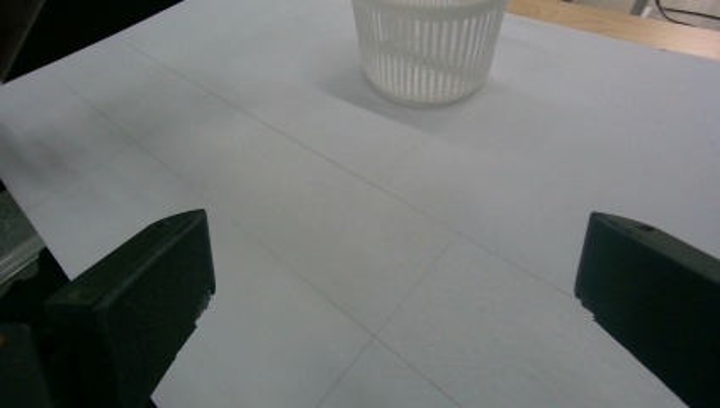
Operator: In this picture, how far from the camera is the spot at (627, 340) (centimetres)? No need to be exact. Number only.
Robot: 8
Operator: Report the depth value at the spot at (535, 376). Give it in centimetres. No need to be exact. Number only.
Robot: 20
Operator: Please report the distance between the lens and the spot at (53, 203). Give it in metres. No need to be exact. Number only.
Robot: 0.32
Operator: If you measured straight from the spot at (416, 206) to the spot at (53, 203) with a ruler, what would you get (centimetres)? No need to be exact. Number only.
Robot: 31
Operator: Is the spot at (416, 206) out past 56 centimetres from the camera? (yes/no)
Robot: no
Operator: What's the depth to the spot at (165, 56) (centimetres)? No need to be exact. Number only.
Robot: 46
